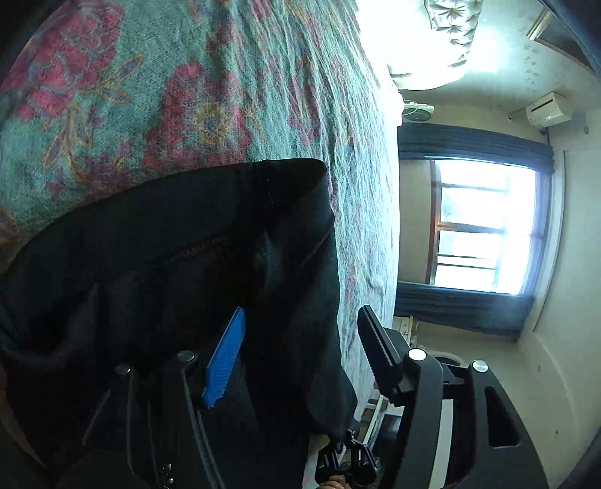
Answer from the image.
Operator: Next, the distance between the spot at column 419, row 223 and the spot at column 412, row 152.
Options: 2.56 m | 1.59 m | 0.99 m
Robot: 0.99 m
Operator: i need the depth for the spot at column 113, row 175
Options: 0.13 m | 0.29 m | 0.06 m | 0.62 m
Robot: 0.06 m
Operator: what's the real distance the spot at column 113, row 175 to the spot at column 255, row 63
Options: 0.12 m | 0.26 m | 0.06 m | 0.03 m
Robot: 0.12 m
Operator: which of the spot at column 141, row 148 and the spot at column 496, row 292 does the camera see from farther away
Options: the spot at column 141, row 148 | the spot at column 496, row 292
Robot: the spot at column 496, row 292
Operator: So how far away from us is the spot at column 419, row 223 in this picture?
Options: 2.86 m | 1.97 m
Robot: 2.86 m
